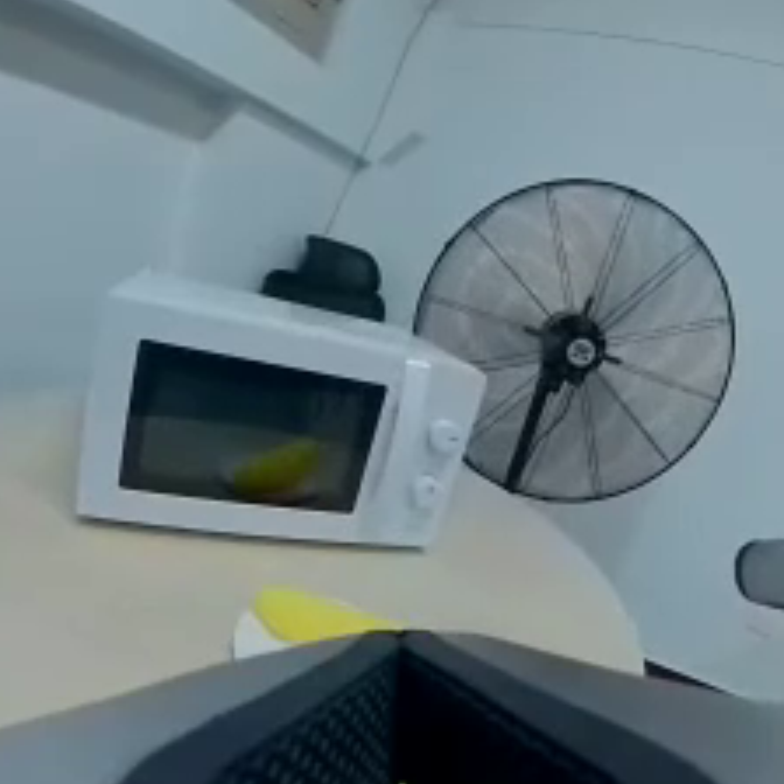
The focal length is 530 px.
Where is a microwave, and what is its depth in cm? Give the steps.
Location: (246, 418)
Opposite edges: (88, 389), (463, 458)
Size in pixels = sqrt((463 - 88)**2 + (458 - 389)**2) = 381 px
Physical size ~ 42.8 cm
Depth = focal length * physical size / size in pixels = 530 * 42.8 / 381 = 59.5 cm
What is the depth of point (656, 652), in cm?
161.0
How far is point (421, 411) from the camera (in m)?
0.604
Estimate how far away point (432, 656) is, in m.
0.098
